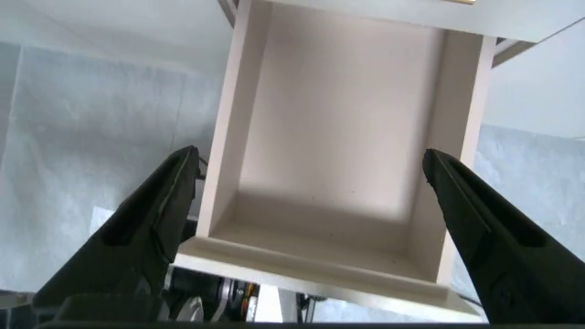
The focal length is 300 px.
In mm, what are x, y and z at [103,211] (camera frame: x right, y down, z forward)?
(-610, 155, 979)

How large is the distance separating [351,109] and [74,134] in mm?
931

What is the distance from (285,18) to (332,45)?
9.5 centimetres

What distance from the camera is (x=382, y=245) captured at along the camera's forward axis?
544 mm

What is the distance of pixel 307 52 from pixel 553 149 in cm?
79.3

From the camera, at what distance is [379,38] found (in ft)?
1.70

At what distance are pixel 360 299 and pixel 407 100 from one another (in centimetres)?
35.1

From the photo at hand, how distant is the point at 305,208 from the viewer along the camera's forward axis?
0.55 metres

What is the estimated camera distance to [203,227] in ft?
1.39

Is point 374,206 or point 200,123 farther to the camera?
point 200,123

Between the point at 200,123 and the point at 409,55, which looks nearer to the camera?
the point at 409,55

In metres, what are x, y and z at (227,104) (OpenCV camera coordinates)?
(-0.088, -0.084, 0.422)

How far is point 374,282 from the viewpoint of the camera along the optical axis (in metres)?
0.39

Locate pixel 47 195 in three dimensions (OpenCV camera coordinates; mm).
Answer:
(-813, 104, 1002)

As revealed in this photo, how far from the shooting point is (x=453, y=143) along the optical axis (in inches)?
16.38

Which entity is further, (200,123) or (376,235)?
(200,123)

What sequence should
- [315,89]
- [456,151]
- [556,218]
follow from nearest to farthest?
[456,151]
[315,89]
[556,218]

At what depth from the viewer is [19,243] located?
1023 mm

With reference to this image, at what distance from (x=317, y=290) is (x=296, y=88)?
34.6cm

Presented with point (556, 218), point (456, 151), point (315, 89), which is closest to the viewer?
point (456, 151)

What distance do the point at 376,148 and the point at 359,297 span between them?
10.96 inches

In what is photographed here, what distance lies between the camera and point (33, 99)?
99.0 centimetres

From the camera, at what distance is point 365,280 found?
1.278ft
